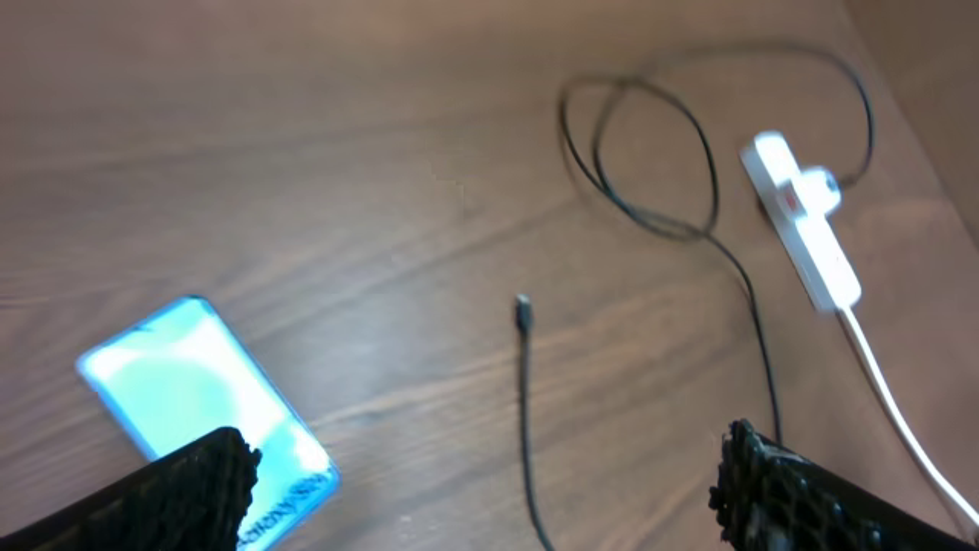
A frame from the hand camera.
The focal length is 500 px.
**how much further forward from the fingertips to the phone
No need to be exact.**
17 cm along the approach axis.

**Horizontal alignment with the phone requires moving which way, left or right?**
left

